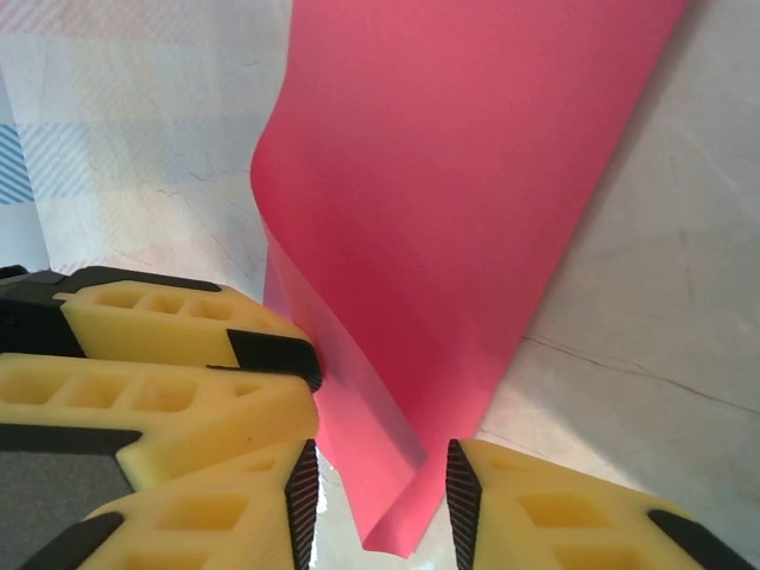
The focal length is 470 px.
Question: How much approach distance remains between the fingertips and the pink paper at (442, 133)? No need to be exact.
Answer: 0.03 meters

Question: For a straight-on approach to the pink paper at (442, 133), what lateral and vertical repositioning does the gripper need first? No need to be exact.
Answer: right 0.01 meters / up 0.06 meters

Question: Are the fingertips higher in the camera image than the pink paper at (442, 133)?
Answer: no

